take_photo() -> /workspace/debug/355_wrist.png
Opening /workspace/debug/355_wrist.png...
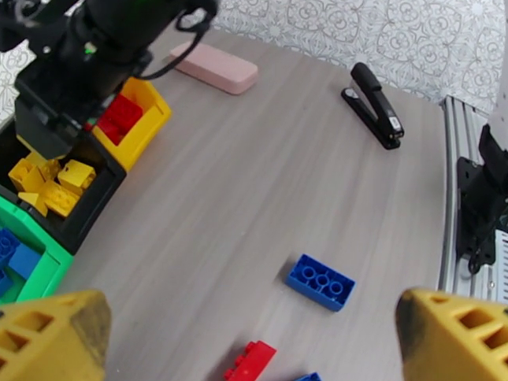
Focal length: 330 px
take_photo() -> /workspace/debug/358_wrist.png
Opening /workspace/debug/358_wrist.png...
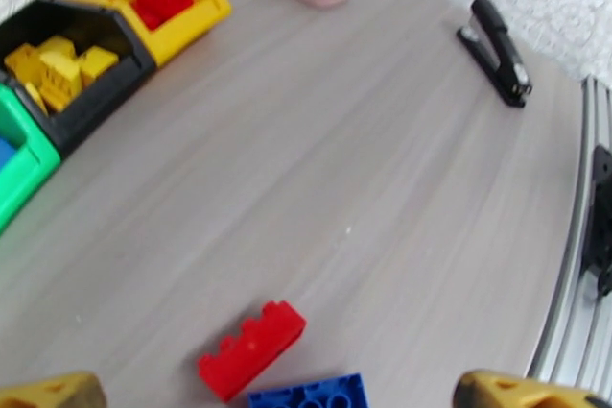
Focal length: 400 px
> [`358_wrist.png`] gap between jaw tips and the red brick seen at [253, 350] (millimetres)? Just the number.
116
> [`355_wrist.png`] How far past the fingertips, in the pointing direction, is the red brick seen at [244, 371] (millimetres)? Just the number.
61
